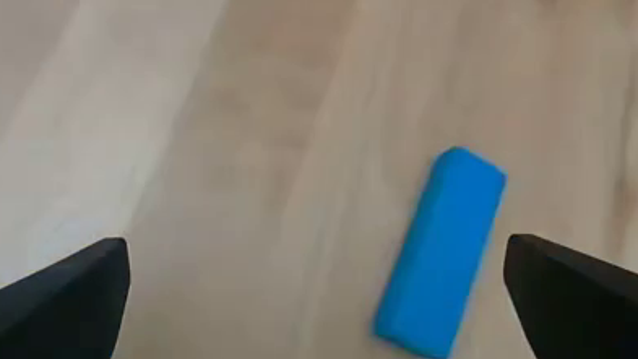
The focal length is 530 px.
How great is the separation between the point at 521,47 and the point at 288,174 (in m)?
0.130

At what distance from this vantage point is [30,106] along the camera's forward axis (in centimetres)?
16.0

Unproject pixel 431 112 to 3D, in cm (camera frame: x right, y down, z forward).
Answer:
(4.5, -2.7, 21.9)

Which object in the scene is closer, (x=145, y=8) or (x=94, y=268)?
(x=94, y=268)

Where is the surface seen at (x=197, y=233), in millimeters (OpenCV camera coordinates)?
(-41, 18, 172)

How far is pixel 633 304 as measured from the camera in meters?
0.078

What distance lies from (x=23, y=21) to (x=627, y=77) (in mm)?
266

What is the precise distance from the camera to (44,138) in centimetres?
16.0

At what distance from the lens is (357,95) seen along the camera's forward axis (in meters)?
0.208

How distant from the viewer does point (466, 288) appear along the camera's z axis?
7.48 inches

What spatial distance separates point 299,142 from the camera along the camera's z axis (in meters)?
0.194

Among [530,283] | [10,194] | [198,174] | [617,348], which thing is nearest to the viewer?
[617,348]

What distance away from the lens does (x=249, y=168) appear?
0.604 feet

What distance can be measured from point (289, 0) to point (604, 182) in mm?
160

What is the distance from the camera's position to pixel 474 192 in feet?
0.658

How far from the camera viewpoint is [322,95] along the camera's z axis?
0.661ft

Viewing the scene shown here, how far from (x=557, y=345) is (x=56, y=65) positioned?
0.161 m

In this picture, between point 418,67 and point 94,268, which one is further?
point 418,67

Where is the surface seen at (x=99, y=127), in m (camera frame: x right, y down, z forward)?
(-0.073, -0.017, 0.167)

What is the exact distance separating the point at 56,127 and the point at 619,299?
156mm

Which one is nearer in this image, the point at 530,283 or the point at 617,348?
the point at 617,348

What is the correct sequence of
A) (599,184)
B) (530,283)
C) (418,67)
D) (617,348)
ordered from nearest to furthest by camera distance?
(617,348) < (530,283) < (418,67) < (599,184)

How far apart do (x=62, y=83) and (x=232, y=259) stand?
0.266 ft
